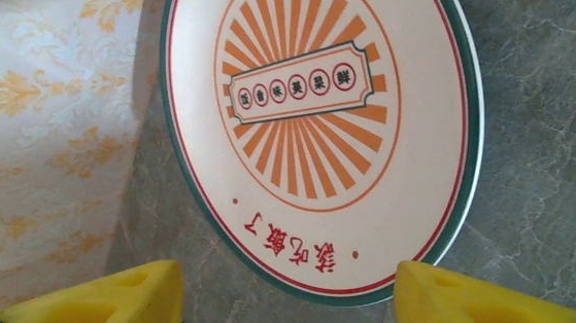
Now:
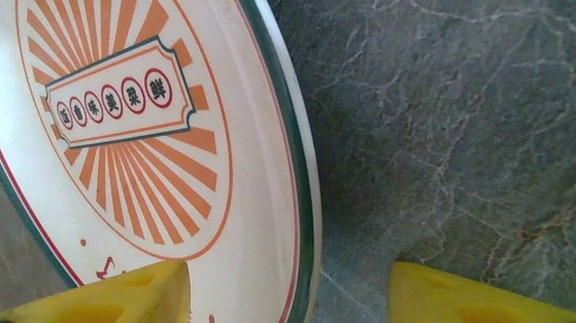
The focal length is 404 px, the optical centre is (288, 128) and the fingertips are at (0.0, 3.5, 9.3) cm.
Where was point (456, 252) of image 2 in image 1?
[570, 191]
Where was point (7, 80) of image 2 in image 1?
[196, 71]
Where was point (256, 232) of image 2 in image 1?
[410, 181]
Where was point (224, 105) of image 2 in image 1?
[401, 87]
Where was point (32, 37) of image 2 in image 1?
[231, 40]
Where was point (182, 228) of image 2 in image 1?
[339, 184]
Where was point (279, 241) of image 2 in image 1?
[435, 185]
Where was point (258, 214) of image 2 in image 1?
[415, 166]
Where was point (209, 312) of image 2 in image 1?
[354, 249]
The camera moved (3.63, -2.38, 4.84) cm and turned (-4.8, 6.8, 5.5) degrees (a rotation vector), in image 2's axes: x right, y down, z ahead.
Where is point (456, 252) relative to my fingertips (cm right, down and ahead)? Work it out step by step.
Match in image 1: (570, 191)
Lens distortion: small
Without the rotation = (570, 191) rotated by (4.8, -6.8, -5.5) degrees = (505, 131)
Parallax in y = 131 - 252 = -121 px
Pixels from centre = 131 - 128 = 3 px
Depth = (focal length * move down - pixels from centre * move ahead) / parallax = (404 * (-2.38) - 3 * 4.84) / (-121) = (-961.52 - 14.52) / (-121) = -976.04 / (-121) = 8.1 cm
Right of the camera = (x - centre x) * depth / focal length = (456 - 288) * 8.1 / 404 = 3.4 cm
Down from the camera = (y - centre y) * depth / focal length = (252 - 128) * 8.1 / 404 = 2.5 cm
From the fingertips = (right, down, depth) - fingertips = (3.4, 2.5, 8.1) - (0.0, 3.5, 9.3) = (3.4, -1.0, -1.2) cm
If I closed now, would that point be between the fingertips? maybe
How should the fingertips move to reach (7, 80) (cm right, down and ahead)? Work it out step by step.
Match in image 1: (196, 71)
Lens distortion: small
Without the rotation = (196, 71) rotated by (4.8, -6.8, -5.5) degrees = (135, 45)
Parallax in x = 135 - 7 = 128 px
Pixels from centre = 135 - 288 = -153 px
Depth = (focal length * move right - pixels from centre * move ahead) / parallax = (404 * 3.63 - (-153) * 4.84) / 128 = (1466.52 - (-740.52)) / 128 = 2207.04 / 128 = 17.2 cm
Right of the camera ≈ -12.1 cm
Down from the camera ≈ -2.1 cm
From the fingertips = (right, down, depth) - fingertips = (-12.1, -2.1, 17.2) - (0.0, 3.5, 9.3) = (-12.1, -5.6, 7.9) cm
If I closed now, would that point be between the fingertips? no
